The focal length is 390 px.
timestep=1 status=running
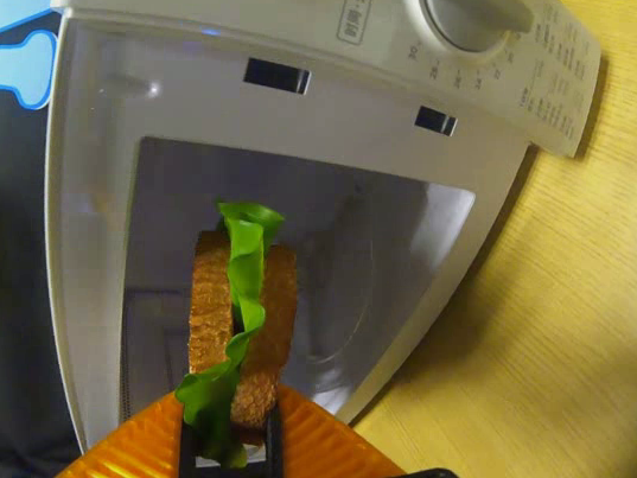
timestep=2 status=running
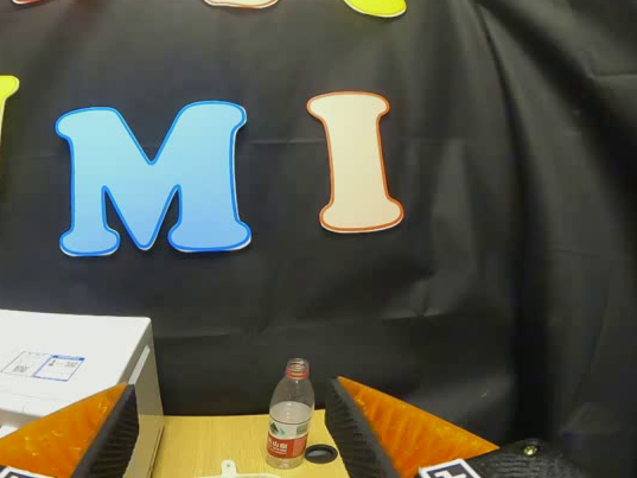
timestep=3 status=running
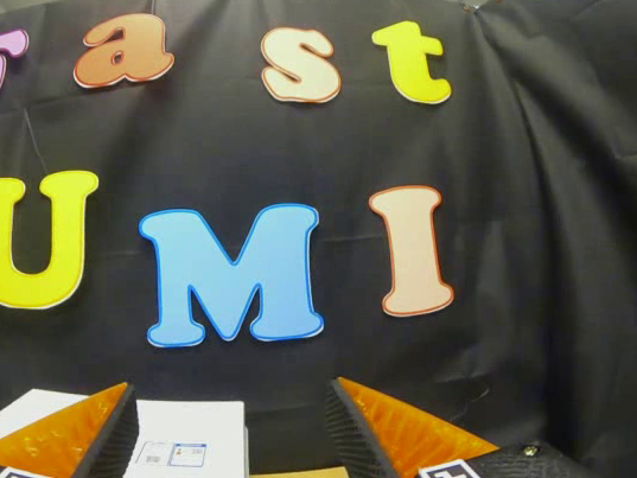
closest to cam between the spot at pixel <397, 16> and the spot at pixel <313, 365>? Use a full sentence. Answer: In this photo, of the spot at pixel <397, 16> and the spot at pixel <313, 365>, the one closer to the camera is the spot at pixel <313, 365>.
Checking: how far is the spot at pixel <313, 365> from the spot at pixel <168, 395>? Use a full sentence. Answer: Measured point to point, the spot at pixel <313, 365> and the spot at pixel <168, 395> are 28.8 centimetres apart.
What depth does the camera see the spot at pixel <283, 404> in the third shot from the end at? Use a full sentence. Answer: Relative to the camera, the spot at pixel <283, 404> in the third shot from the end sits at a depth of 11.6 centimetres.
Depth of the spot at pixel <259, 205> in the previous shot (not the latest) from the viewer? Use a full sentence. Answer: The depth of the spot at pixel <259, 205> in the previous shot (not the latest) is 63.3 centimetres.
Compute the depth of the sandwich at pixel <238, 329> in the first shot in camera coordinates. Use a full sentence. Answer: The sandwich at pixel <238, 329> in the first shot appears at a camera distance of 12.1 centimetres.
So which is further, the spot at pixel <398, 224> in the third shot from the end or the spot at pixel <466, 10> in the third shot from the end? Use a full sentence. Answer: Measured from the camera, the farther of the spot at pixel <398, 224> in the third shot from the end and the spot at pixel <466, 10> in the third shot from the end is the spot at pixel <398, 224> in the third shot from the end.
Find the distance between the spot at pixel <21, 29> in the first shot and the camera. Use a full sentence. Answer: Along the camera's viewing axis, the spot at pixel <21, 29> in the first shot is 26.2 centimetres out.
